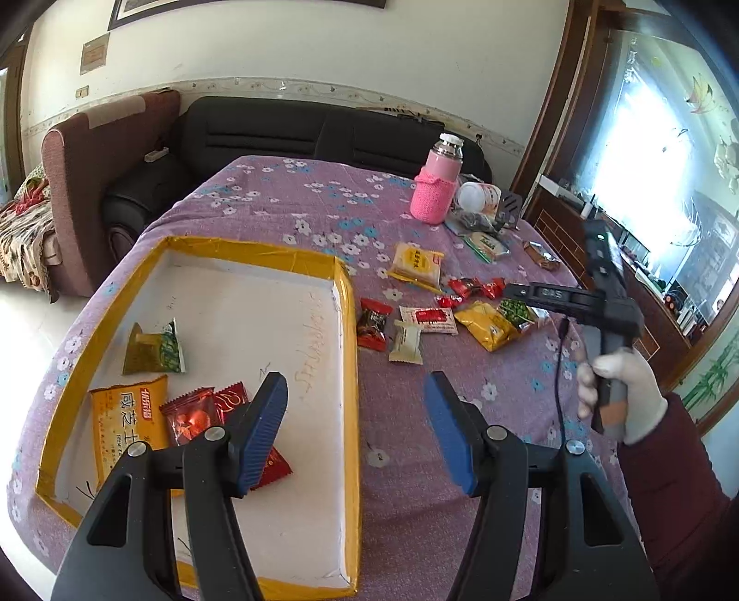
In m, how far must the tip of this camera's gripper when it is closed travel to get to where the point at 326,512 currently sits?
0.122

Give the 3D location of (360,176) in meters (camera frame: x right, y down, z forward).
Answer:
(0.012, -0.315, 0.661)

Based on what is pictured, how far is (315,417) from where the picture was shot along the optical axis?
221mm

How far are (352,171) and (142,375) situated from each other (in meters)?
0.644

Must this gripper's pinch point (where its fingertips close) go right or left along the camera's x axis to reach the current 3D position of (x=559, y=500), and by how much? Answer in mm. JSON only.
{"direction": "right", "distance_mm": 55}

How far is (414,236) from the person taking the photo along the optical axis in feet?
1.615

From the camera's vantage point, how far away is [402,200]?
2.024 ft

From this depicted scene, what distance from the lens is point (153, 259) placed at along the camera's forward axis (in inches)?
10.28

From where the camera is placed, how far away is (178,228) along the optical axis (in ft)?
1.139

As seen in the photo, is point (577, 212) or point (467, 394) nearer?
point (467, 394)

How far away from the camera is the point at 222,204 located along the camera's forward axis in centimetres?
42.1

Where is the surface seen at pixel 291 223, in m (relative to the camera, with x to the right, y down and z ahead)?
(-0.096, -0.119, 0.407)

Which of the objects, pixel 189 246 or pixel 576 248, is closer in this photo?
pixel 189 246

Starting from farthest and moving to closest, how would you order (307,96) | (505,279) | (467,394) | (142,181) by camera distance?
(307,96) > (142,181) > (505,279) > (467,394)

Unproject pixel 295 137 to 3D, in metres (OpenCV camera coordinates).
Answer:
(-0.326, -0.887, 1.320)

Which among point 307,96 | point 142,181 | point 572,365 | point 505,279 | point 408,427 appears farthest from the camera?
point 307,96

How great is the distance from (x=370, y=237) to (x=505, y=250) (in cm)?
30.6

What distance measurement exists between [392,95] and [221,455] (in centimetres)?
187.2

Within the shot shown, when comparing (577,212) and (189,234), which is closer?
(189,234)

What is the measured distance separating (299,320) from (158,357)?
0.488ft

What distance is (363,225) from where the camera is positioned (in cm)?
45.2

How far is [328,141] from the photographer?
4.403 ft

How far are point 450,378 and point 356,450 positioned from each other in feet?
0.513

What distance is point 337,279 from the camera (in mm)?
316

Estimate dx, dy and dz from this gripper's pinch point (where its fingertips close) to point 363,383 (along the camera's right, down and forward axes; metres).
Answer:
(0.007, 0.040, 0.131)

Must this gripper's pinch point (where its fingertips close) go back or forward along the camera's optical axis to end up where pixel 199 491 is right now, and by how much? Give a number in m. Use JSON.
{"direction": "back", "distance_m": 0.079}

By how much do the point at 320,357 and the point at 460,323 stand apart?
0.635 feet
